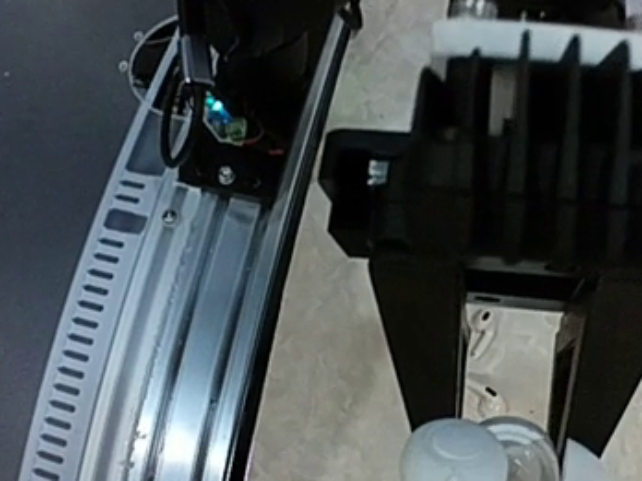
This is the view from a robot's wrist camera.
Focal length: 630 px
* **farther from camera (point (585,216) vs point (192,140)):** Point (192,140).
* **camera range to point (69,24):** 48 centimeters.
* **farther from camera (point (526,96) vs point (111,13)):** Point (111,13).
* **point (39,229) depth (from camera):** 41 centimeters.
* **lens-to-point (309,13) distance:** 35 centimeters.
* **point (526,96) to point (111,13) straight line:** 49 centimeters.
